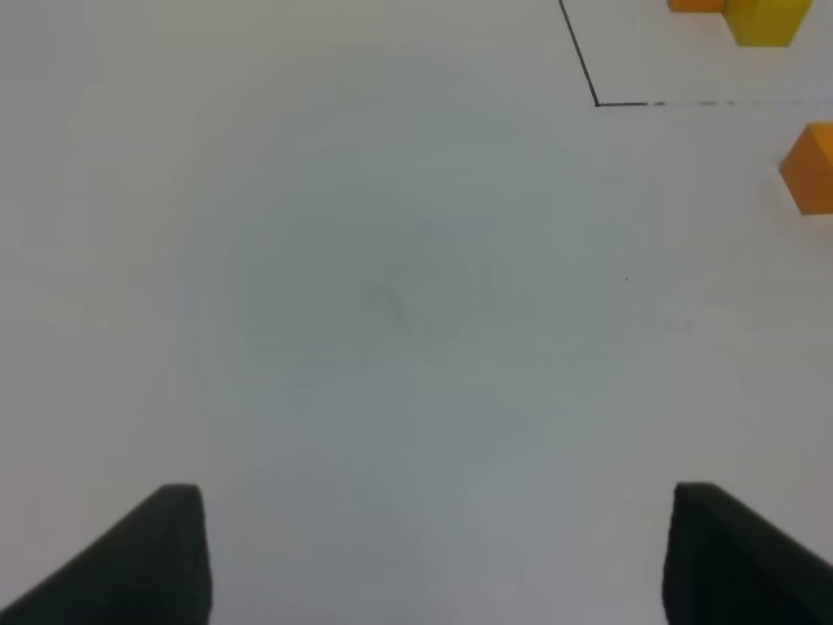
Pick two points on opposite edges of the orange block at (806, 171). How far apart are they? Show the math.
True size ≈ 5.1 cm
Opposite edges: (806, 125), (806, 214)
Size in pixels = 214 - 125 = 89 px
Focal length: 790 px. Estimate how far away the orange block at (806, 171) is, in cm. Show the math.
Depth = focal length × true size / size in pixels = 790 × 5.1 / 89 = 45.3 cm
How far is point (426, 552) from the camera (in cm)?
33.7
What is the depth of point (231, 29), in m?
0.525
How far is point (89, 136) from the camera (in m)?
0.460
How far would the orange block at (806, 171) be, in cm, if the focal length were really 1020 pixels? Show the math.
Depth = focal length × true size / size in pixels = 1020 × 5.1 / 89 = 58.4 cm
